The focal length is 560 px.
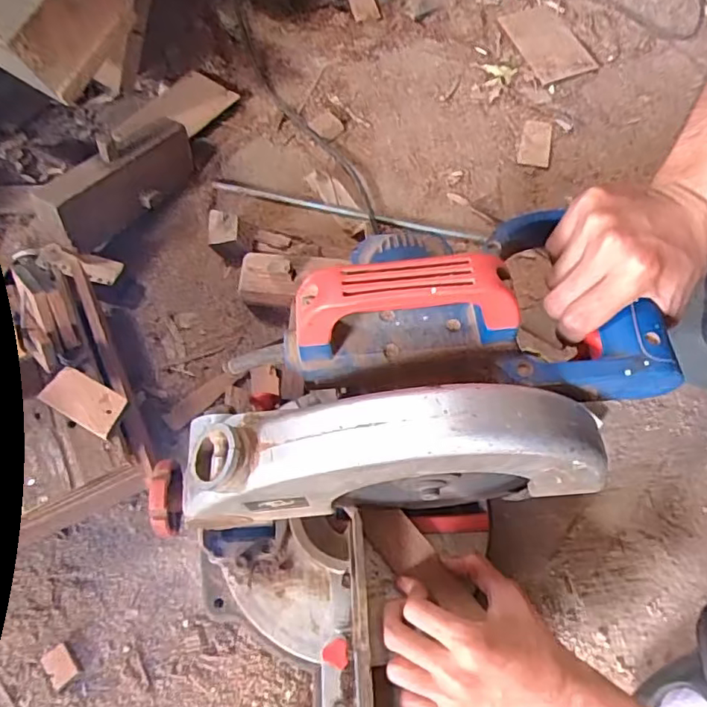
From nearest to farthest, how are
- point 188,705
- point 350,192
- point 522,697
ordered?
point 522,697, point 188,705, point 350,192

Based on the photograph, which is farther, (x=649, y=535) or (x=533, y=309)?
(x=533, y=309)

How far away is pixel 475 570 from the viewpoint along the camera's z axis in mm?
425

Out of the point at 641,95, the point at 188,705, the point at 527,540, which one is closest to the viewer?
the point at 188,705

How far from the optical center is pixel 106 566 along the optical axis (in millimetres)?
483

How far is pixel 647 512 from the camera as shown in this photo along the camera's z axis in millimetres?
511

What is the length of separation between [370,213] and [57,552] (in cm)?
46.6

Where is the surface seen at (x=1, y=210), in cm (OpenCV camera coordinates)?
(-41.3, -16.7, 65.7)

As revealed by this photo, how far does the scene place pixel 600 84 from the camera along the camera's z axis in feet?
2.496

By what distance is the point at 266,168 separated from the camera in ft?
2.292

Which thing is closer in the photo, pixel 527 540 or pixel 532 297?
pixel 527 540

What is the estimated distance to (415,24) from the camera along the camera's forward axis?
81.6 centimetres

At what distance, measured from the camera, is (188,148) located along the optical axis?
26.24 inches

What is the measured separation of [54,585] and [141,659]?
3.93 inches

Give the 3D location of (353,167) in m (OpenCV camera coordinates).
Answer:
(0.000, -0.230, 0.693)

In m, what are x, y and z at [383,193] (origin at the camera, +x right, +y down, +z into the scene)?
(0.036, -0.192, 0.674)

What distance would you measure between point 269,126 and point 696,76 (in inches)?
22.83

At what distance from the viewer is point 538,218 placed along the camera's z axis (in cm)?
38.4

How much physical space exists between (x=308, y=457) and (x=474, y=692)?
0.209m

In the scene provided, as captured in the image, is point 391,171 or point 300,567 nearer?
point 300,567

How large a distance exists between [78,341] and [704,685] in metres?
0.561

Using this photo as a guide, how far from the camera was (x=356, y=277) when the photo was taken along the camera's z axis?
0.302 meters

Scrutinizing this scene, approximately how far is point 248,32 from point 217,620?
30.32 inches
